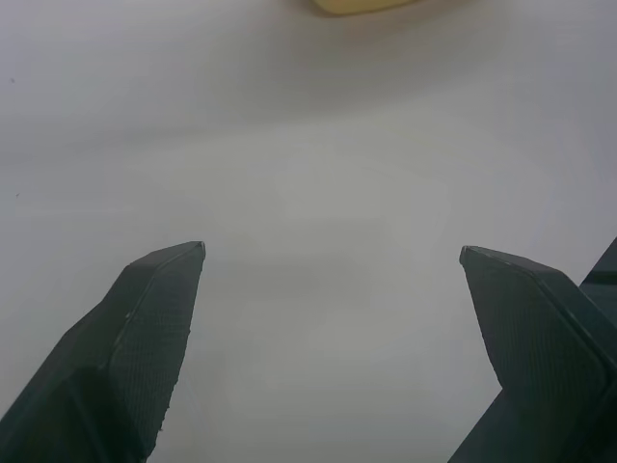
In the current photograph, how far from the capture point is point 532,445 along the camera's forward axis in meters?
0.07

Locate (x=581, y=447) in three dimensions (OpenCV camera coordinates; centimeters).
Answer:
(4.2, 3.3, 5.8)

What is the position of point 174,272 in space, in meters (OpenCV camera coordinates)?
(-0.028, 0.009, 0.080)

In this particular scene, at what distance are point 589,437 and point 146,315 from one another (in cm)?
7.4

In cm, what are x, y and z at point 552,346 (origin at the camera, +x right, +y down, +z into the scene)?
(4.2, 2.0, 6.4)

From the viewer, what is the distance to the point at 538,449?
64 mm

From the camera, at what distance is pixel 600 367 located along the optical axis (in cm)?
5.6

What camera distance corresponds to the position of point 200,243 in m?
0.10

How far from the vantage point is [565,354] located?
0.203 ft

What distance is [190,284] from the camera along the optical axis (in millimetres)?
90

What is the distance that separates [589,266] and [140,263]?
15.5 cm

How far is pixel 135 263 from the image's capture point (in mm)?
74

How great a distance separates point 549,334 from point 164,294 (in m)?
0.07

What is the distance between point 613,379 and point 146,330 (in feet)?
0.24

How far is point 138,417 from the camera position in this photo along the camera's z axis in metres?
0.06

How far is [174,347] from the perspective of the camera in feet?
0.25

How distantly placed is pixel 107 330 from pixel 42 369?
10 millimetres

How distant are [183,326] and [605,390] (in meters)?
0.08
